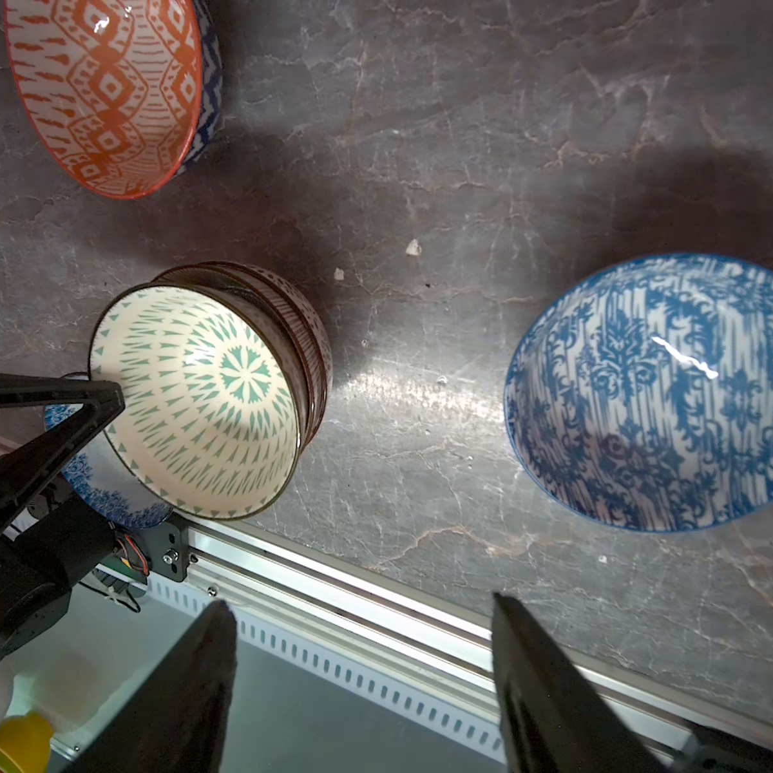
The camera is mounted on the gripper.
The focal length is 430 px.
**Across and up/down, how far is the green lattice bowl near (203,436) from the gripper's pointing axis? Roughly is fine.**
Go 9 centimeters left and 6 centimeters down.

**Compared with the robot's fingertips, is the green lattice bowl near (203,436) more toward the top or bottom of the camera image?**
The green lattice bowl near (203,436) is nearer the top of the camera image than the robot's fingertips.

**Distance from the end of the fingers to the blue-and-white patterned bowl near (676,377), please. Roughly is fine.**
Something like 20 centimeters.

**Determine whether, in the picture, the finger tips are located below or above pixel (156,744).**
In the picture, the finger tips are above pixel (156,744).

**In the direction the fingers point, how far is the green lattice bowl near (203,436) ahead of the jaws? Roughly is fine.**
Close to 15 centimeters.

